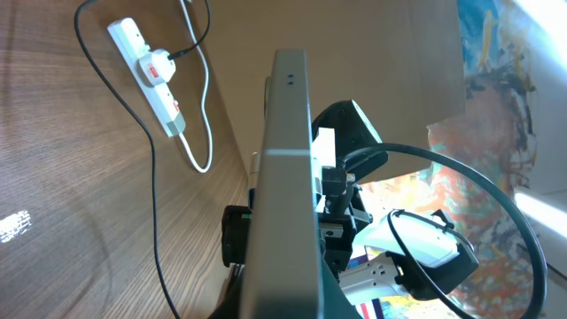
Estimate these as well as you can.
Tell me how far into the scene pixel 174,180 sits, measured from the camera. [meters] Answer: 0.517 meters
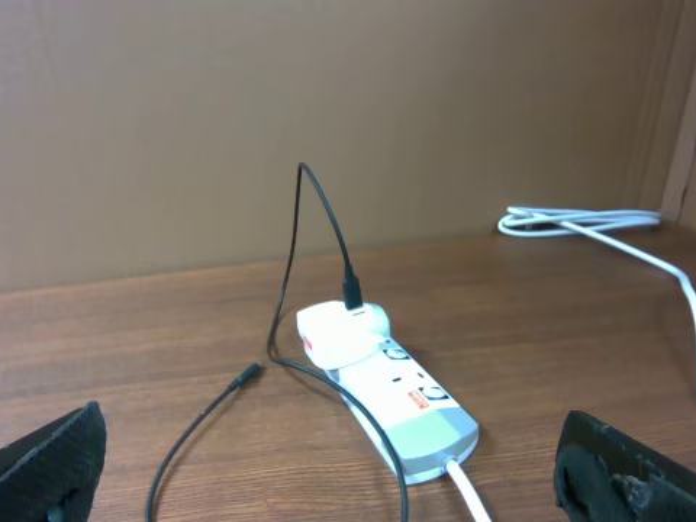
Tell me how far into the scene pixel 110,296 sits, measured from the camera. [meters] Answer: 0.565 meters
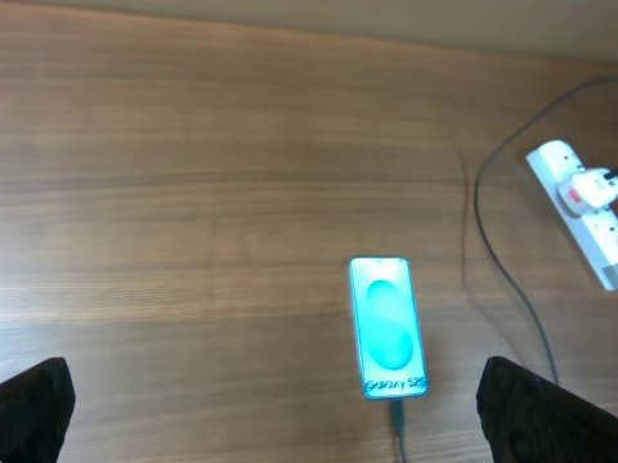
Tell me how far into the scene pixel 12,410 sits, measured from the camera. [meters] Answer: 0.070 meters
